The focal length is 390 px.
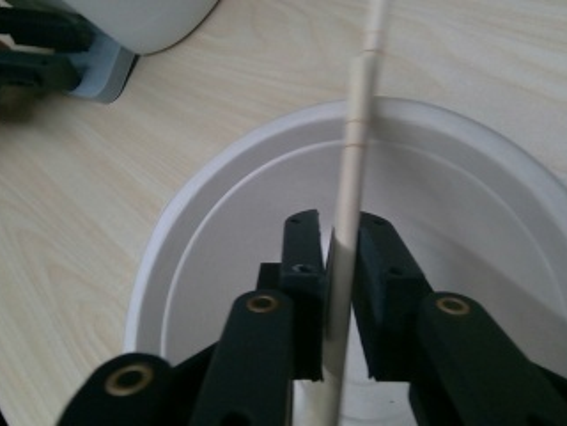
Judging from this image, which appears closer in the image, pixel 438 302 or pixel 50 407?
pixel 438 302

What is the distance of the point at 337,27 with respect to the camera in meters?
0.18

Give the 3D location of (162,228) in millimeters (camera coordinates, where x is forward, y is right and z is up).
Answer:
(131, -41, -5)

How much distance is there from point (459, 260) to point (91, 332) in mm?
173

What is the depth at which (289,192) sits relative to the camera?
0.428 feet

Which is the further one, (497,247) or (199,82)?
(199,82)

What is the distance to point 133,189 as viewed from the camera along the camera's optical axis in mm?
209

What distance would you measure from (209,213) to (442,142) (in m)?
0.08

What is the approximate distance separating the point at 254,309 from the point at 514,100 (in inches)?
4.93

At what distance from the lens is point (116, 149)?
0.23 m

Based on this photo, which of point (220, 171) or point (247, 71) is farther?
point (247, 71)

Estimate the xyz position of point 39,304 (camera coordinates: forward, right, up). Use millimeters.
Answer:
(215, -134, -50)

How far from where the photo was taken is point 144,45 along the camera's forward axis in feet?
0.73

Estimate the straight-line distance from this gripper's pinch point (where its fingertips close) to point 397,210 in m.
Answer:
0.03

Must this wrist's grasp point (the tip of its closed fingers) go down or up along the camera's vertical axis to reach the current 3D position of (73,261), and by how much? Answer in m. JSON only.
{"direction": "down", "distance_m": 0.020}

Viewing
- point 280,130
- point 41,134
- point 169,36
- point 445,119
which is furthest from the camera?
point 41,134

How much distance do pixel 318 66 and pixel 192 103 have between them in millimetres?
72

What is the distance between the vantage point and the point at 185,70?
21.9 cm

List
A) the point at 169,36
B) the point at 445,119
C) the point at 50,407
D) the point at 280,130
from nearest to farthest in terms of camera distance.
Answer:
the point at 445,119
the point at 280,130
the point at 50,407
the point at 169,36

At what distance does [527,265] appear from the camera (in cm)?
8.2

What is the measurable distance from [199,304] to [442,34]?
14.3 cm

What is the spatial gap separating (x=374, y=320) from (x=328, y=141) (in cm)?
5.3

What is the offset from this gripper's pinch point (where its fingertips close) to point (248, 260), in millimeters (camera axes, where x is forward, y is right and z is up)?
(28, -25, -11)

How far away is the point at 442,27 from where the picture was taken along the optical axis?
156mm

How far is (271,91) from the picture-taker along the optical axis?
0.19 metres

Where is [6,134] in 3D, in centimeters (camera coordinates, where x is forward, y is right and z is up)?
(28.4, -20.1, 5.7)

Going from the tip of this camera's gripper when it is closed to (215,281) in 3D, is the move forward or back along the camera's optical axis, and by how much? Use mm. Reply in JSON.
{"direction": "forward", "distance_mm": 26}
